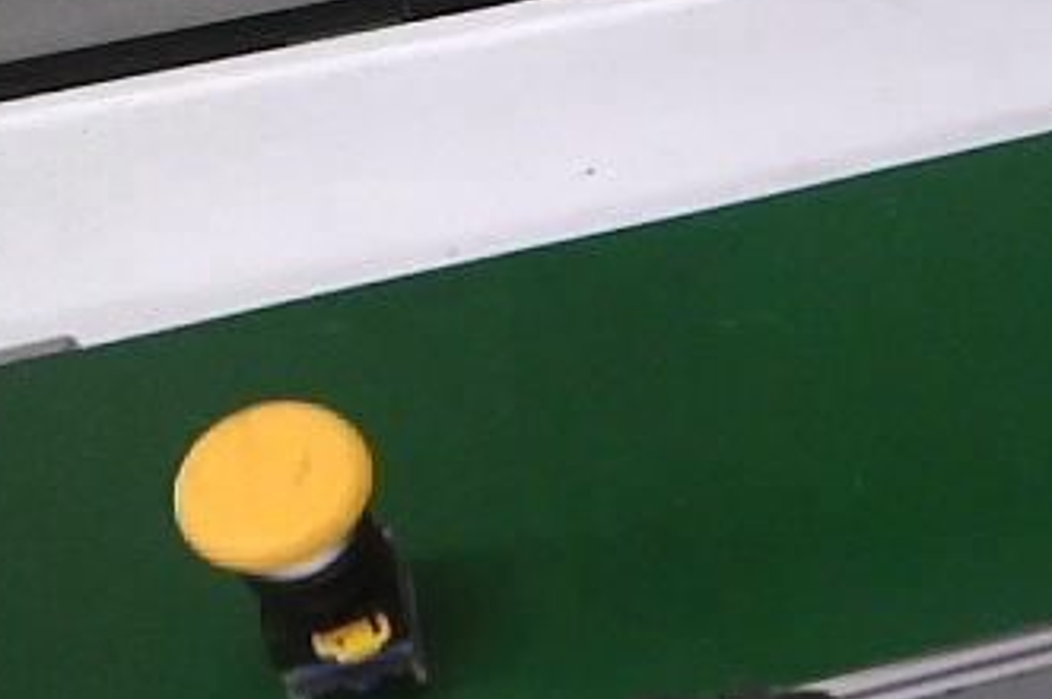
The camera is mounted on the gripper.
What's the actual width across the yellow cap seen at 278,481 (millimeters)? Digits only. -> 38
Which of the yellow cap seen at 278,481 and the green conveyor belt seen at 967,398 is at the front, depth-wise? -> yellow cap
Tell me the distance between the green conveyor belt seen at 967,398 and the yellow cap seen at 278,481. Answer in millimeters. Digits only. -> 173
